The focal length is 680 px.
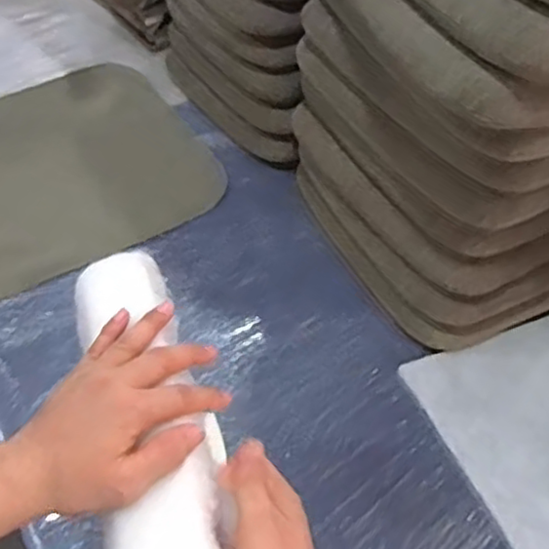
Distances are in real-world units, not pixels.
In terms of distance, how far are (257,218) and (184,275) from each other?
7.13 inches

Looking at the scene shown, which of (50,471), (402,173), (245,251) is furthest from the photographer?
(245,251)

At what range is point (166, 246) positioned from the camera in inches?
44.81

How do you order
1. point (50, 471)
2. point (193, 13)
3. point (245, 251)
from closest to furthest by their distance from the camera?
1. point (50, 471)
2. point (245, 251)
3. point (193, 13)

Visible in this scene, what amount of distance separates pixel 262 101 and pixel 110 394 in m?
0.81

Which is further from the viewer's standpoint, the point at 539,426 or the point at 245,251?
the point at 245,251

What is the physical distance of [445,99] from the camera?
2.250ft

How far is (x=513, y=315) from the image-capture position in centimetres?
103.8

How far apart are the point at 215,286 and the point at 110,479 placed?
2.107ft

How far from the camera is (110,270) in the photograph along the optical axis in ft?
1.98

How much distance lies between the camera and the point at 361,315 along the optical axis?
42.52 inches

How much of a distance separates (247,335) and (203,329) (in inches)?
2.68

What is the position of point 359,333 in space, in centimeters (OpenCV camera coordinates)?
(12.9, 8.9, 105.8)

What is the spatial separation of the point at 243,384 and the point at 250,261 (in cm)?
23.1

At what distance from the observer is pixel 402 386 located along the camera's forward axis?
1012 millimetres

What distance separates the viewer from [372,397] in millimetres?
1001

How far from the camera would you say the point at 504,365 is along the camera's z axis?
3.454ft

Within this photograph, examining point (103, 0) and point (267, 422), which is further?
point (103, 0)

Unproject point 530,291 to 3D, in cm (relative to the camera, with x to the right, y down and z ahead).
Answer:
(37.2, 2.2, 101.3)

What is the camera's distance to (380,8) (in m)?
0.76

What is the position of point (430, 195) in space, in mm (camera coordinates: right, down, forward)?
(205, -106, 897)

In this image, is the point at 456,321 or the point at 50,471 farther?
the point at 456,321

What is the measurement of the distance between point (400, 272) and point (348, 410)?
0.712ft
